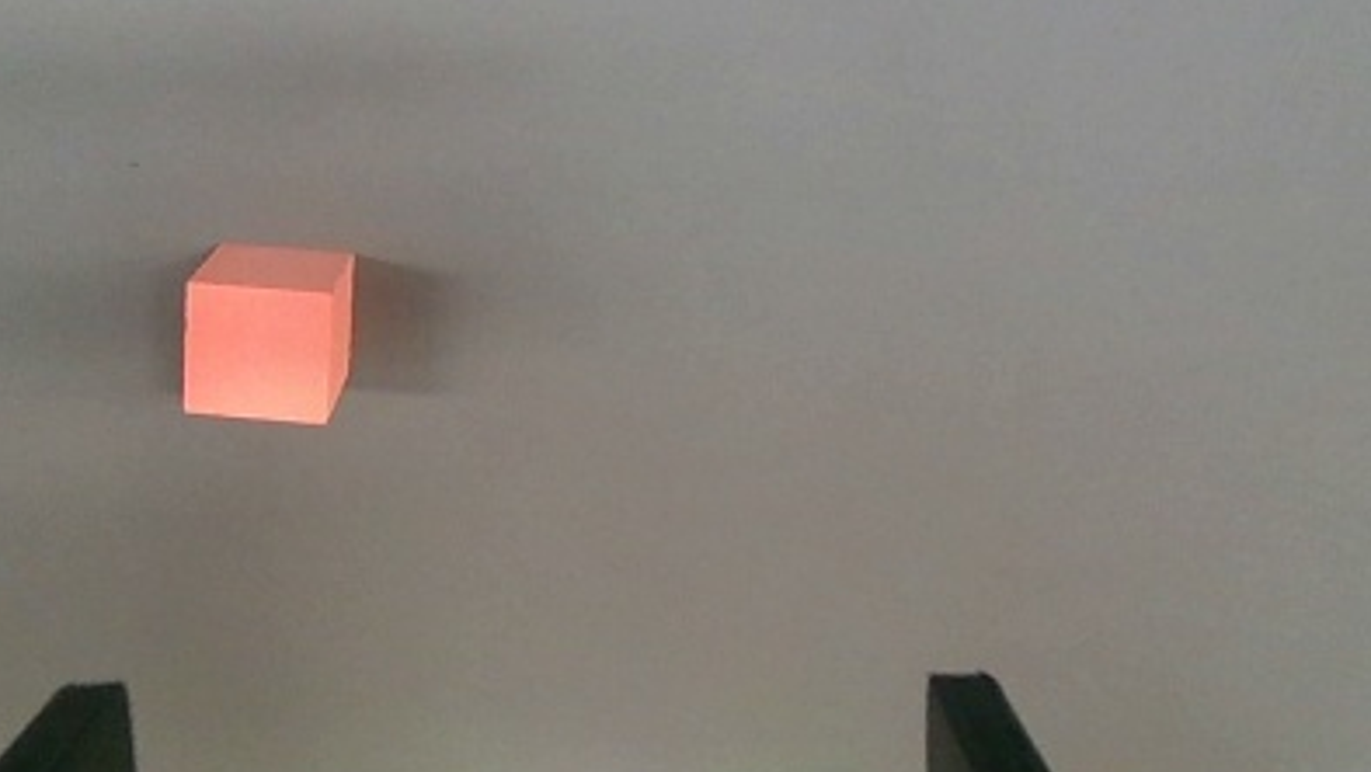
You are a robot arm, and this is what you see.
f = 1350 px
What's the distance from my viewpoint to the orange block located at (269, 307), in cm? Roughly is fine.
57 centimetres
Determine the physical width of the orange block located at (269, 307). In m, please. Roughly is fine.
0.07 metres
